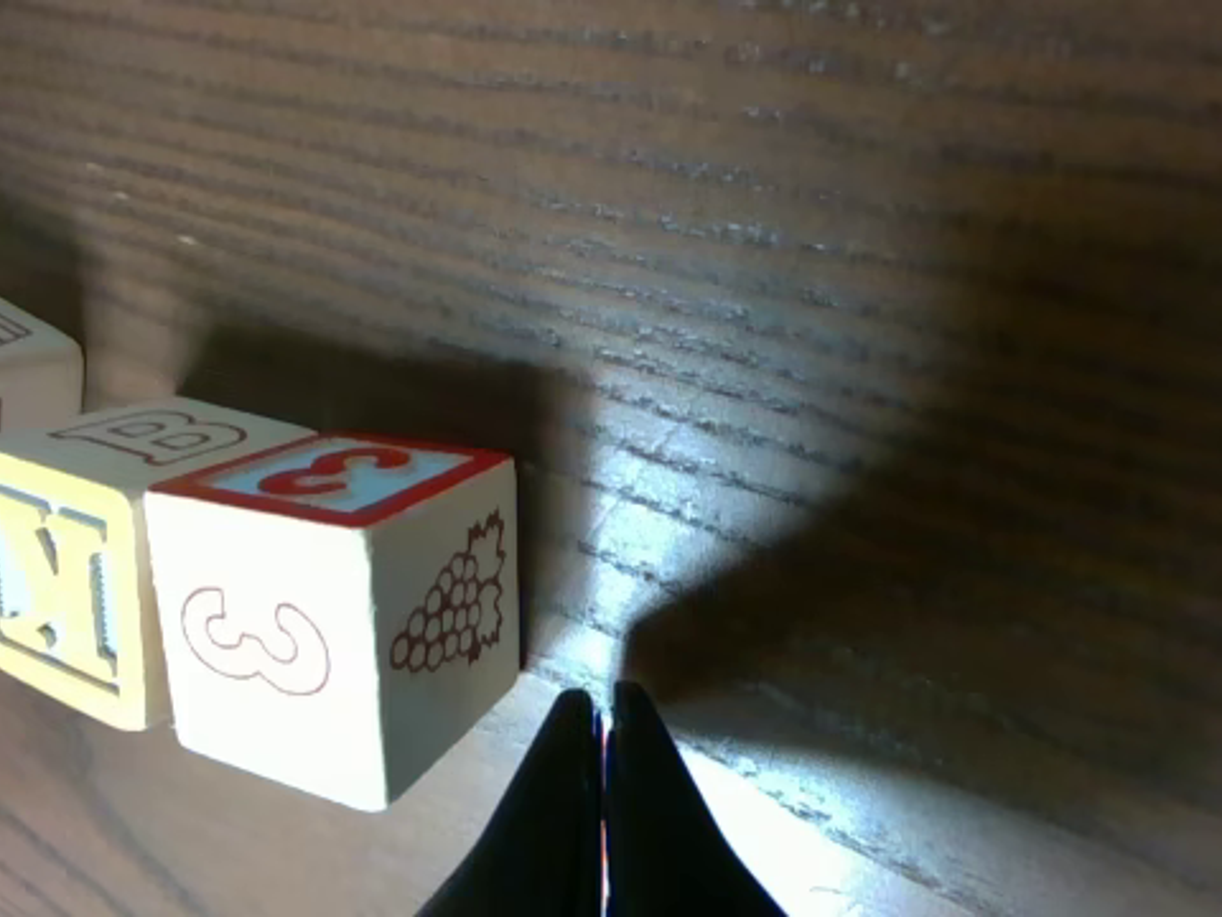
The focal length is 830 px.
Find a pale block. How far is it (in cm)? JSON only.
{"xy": [332, 546], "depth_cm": 7.7}
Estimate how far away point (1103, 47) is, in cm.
6.9
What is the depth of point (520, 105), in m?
0.09
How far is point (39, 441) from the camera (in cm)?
9.8
